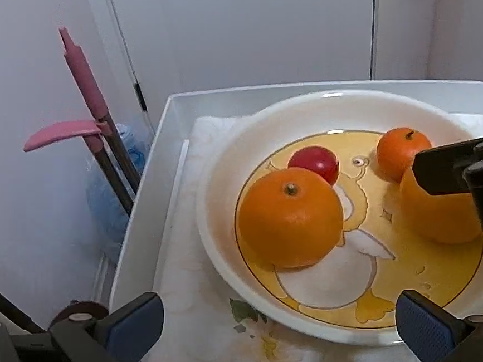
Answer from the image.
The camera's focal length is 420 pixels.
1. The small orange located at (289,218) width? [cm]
Probably around 5.4 cm.
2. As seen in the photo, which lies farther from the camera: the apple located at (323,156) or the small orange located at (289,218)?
The apple lies farther out.
